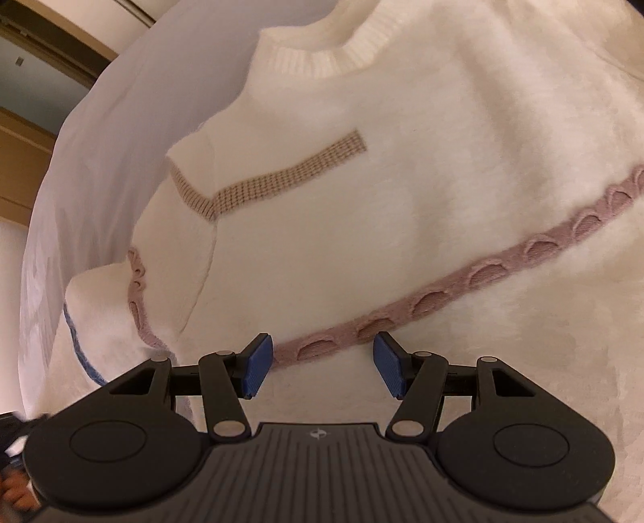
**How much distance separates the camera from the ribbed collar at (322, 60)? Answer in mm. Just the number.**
171

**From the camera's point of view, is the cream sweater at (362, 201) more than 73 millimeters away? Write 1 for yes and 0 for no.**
1

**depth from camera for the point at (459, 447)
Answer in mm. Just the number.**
48

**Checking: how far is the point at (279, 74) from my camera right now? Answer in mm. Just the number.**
179

